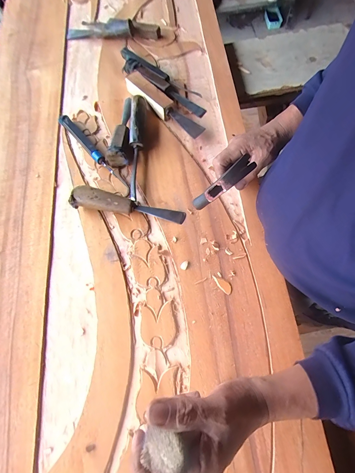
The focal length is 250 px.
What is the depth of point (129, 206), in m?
0.444
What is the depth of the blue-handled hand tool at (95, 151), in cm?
52.2
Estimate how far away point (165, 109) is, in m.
0.527
